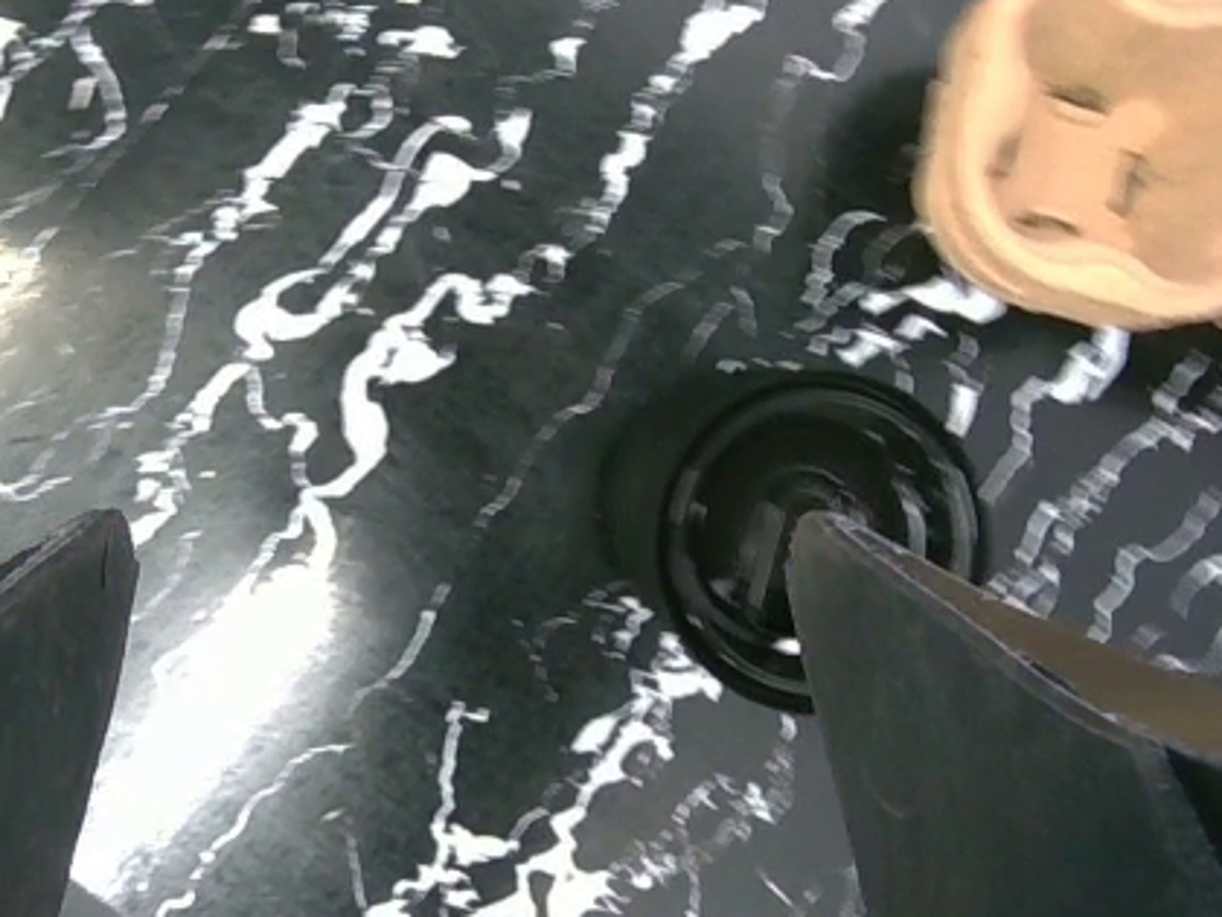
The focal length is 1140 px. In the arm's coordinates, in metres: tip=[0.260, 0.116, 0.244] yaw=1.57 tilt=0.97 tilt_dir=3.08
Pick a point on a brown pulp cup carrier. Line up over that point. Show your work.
Brown pulp cup carrier: at (1147, 158)
Going straight down, the gripper lands at: (408, 518)
Gap right in the image: about 0.244 m
Gap up in the image: about 0.115 m
Image right, in the arm's axes = (cos(yaw), sin(yaw)) = (cos(1.57), sin(1.57)) = (0.001, 1.000)
Image up, in the arm's axes = (-sin(yaw), cos(yaw)) = (-1.000, 0.001)
Move = gap right * image right + gap up * image up = 0.244 * (0.001, 1.000) + 0.115 * (-1.000, 0.001) = (-0.115, 0.244) m
Goal = tip + move = (0.260, 0.116) + (-0.115, 0.244) = (0.145, 0.360) m
Length of the move = sqrt((-0.115)^2 + 0.244^2) = 0.270 m
Lined up before moving (within 0.02 m)? 0.270 >= 0.02, so no
